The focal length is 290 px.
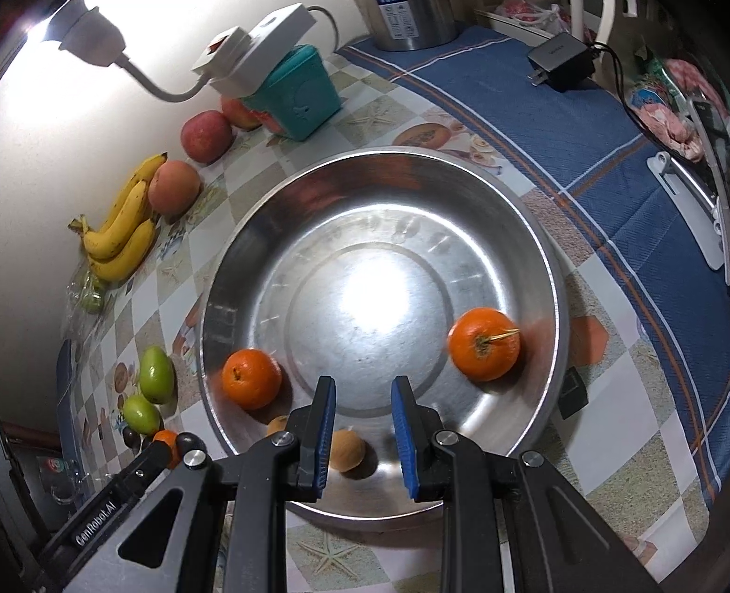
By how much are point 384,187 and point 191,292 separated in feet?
0.671

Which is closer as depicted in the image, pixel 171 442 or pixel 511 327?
pixel 511 327

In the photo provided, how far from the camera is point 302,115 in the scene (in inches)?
9.21

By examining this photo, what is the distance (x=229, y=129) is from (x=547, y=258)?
1.255ft

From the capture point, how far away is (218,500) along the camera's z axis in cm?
5.7

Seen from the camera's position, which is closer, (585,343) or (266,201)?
(585,343)

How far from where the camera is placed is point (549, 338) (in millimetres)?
115

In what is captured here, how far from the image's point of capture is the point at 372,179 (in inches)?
7.47

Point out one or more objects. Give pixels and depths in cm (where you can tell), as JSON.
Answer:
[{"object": "steel bowl", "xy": [555, 289], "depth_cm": 11.5}, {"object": "steel kettle", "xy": [410, 12]}, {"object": "teal box", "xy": [294, 98], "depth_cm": 21.5}, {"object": "charger", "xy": [560, 64]}]

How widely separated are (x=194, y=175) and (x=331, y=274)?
0.803 ft

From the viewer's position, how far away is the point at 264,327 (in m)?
0.203

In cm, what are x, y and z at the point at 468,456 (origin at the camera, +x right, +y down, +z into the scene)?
(2.8, 4.2, 6.4)

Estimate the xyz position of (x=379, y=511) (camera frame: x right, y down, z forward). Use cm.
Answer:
(0.8, 10.8, 11.4)

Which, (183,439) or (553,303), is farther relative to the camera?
(183,439)

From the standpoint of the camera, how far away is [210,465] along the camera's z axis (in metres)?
0.061

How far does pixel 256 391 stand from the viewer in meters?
0.159

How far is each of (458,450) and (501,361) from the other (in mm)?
68

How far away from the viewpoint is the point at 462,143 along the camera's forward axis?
19.5 cm
